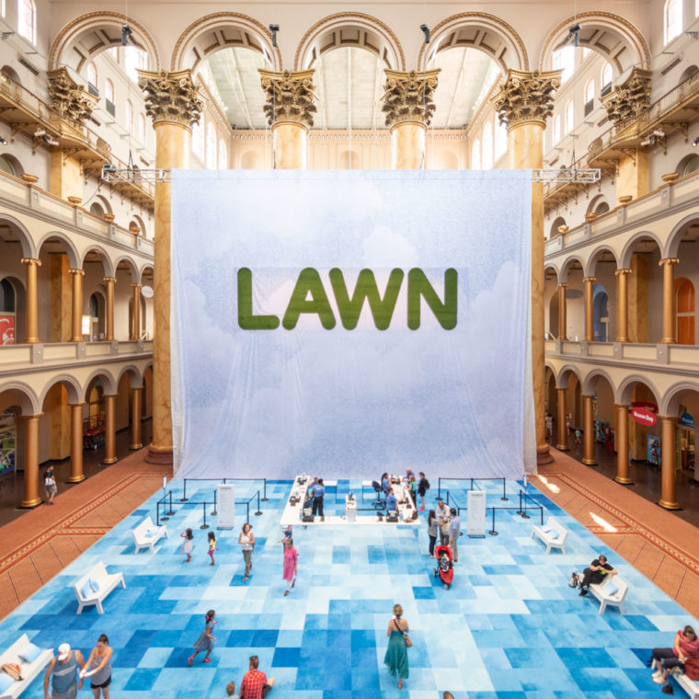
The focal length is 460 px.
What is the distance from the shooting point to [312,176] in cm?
1121

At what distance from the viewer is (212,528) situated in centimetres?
1259

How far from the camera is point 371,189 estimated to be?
36.9ft

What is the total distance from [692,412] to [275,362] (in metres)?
16.1

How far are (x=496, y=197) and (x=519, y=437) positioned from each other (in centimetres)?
602

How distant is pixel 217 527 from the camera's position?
12.6 metres

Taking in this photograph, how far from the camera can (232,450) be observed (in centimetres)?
1142

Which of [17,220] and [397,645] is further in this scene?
[17,220]

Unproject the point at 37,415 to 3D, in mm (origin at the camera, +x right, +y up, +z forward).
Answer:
(-9793, -2063, 14289)

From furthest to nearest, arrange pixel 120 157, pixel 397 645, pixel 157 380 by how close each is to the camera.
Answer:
pixel 120 157
pixel 157 380
pixel 397 645

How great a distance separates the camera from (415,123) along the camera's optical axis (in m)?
18.0

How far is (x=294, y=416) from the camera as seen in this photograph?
11.4 m

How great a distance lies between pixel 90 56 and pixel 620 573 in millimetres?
26188

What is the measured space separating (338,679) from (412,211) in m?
9.66

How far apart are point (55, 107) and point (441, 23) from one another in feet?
51.0

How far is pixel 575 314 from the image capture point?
26.8 meters

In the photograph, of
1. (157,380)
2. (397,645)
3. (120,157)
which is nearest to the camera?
(397,645)

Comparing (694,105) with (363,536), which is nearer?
(363,536)

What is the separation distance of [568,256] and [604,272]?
3.08m

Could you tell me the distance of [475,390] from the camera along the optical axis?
11.4 metres

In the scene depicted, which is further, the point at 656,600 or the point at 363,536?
the point at 363,536

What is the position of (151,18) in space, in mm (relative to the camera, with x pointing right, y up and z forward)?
(-7640, 12746, 17562)

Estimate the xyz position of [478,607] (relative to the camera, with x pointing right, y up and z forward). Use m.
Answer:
(2.51, -5.02, 8.86)
